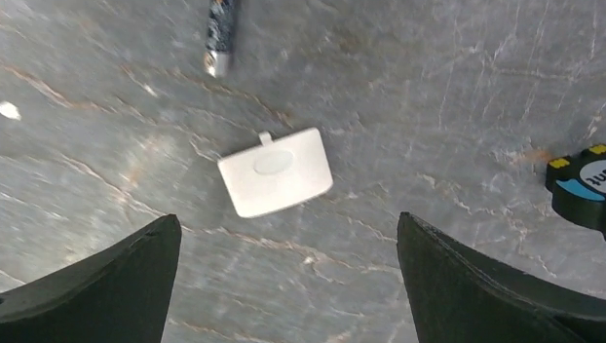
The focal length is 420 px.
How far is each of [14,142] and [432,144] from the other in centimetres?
19.1

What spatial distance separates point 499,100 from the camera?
21.4 centimetres

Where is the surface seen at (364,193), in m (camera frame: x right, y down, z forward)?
(0.032, 0.012, 0.222)

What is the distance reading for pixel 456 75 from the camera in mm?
201

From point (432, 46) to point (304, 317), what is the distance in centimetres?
17.0

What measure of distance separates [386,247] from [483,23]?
0.128m

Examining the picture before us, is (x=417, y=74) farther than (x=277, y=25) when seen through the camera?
Yes

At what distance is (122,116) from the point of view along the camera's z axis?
174 mm

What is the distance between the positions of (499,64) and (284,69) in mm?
105

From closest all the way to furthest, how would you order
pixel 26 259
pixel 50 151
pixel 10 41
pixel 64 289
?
pixel 64 289 → pixel 10 41 → pixel 50 151 → pixel 26 259

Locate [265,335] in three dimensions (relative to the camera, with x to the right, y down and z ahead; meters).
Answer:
(-0.023, 0.101, 0.258)

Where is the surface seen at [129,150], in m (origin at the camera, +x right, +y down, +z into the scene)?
(-0.076, -0.009, 0.181)

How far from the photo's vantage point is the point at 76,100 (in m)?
0.167

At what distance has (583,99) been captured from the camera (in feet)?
0.741

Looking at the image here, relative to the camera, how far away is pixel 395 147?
0.213m

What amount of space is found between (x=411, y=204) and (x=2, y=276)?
0.210 m

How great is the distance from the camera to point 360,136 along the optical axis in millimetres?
205

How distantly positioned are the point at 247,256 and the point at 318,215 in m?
0.044

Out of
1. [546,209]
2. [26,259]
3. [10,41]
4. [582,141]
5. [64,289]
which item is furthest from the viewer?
[546,209]

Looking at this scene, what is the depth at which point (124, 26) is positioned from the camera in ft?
0.518

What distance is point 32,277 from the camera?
201 mm

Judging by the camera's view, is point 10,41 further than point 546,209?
No
